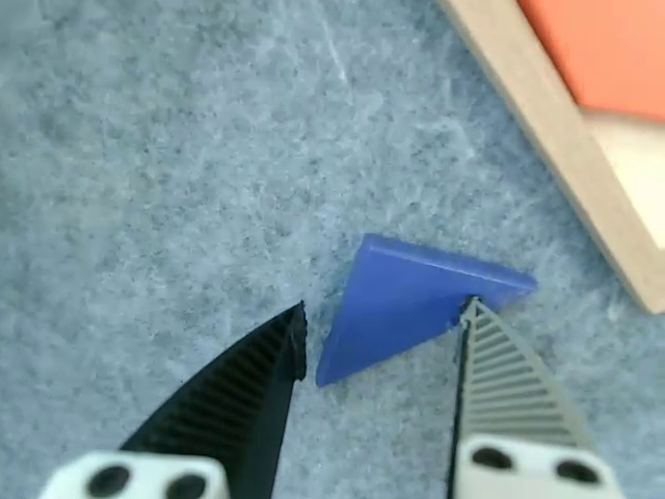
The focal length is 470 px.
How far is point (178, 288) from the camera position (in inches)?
5.05

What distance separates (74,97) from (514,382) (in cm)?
11.4

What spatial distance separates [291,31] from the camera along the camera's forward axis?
103 millimetres

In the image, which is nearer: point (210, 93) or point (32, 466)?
point (210, 93)

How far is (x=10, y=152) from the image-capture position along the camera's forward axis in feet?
0.37

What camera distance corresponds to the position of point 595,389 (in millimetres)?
141

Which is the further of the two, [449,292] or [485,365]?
[449,292]

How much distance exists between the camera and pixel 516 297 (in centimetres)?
12.0

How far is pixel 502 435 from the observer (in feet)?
0.26

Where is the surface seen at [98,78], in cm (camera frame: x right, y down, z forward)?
(-5.3, -3.9, 10.7)

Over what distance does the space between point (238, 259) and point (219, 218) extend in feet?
0.04

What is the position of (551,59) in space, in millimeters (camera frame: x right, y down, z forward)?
(45, -39, 98)

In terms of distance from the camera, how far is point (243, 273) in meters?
0.13

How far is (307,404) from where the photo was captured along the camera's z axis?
14.4cm

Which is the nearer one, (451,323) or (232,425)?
(232,425)

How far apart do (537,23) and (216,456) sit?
102mm

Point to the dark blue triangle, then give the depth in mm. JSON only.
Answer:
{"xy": [400, 301], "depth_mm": 119}

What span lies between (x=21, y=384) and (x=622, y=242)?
172 millimetres
